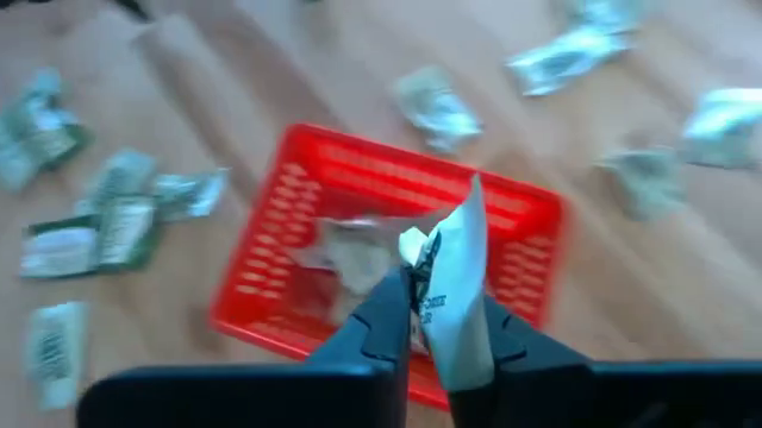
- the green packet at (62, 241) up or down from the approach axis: down
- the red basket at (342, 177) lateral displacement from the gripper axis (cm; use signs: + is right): -3.9
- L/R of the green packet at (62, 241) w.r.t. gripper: left
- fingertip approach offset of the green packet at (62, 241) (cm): 13.4
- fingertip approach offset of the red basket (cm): 14.1
